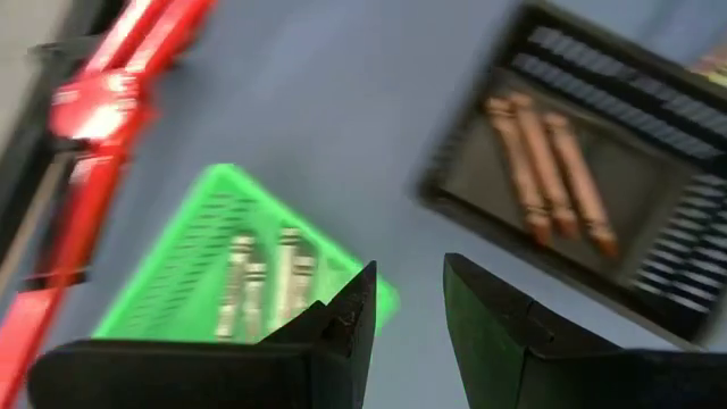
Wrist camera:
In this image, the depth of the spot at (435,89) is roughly 23.0 centimeters.
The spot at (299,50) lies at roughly 23.8 centimeters from the camera.
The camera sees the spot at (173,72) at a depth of 24.5 centimeters.
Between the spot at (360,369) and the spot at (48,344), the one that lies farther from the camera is the spot at (48,344).
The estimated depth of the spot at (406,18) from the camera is 23.1 centimeters.
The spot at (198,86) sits 24.4 centimeters from the camera.
